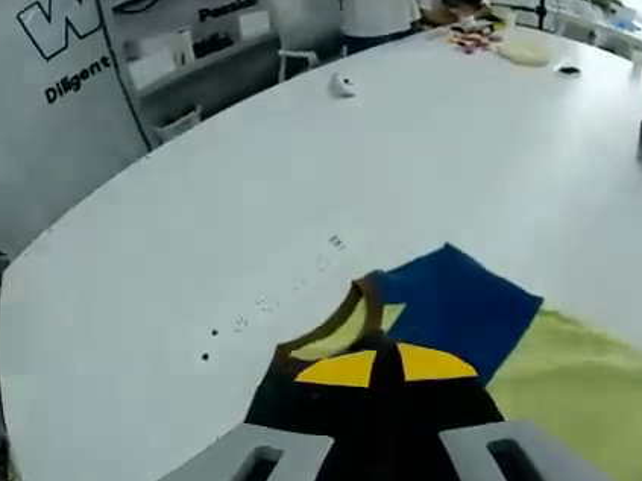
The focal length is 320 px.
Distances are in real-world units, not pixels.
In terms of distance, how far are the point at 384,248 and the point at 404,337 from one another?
131 mm

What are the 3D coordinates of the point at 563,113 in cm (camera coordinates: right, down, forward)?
(57.2, -29.5, 56.0)

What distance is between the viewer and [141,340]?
376mm

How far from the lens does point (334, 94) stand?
75.6cm

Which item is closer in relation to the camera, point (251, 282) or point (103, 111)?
point (251, 282)

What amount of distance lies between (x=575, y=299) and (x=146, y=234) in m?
0.661

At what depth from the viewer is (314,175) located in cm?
54.0

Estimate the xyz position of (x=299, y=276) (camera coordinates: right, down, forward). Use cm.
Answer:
(-2.7, 4.6, 40.6)

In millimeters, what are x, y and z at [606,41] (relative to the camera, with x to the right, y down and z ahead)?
(2611, -1815, 1651)

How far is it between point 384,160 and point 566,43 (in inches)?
53.78

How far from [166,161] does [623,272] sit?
0.894 metres

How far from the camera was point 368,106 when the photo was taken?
68.3 cm

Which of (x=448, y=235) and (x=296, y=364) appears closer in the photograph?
(x=296, y=364)

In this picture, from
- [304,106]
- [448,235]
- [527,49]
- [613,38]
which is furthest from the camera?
[613,38]

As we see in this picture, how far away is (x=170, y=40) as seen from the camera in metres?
1.457

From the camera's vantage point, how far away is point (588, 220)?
1.178ft

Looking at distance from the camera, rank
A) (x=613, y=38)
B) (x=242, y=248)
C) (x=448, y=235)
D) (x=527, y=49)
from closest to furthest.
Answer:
(x=448, y=235), (x=242, y=248), (x=527, y=49), (x=613, y=38)

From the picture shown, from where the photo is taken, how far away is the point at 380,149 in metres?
0.560

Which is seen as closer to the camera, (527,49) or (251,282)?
(251,282)

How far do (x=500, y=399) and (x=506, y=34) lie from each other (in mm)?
1457

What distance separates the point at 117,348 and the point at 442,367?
451 mm

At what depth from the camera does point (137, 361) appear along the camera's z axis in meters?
0.355

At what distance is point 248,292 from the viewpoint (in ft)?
1.324
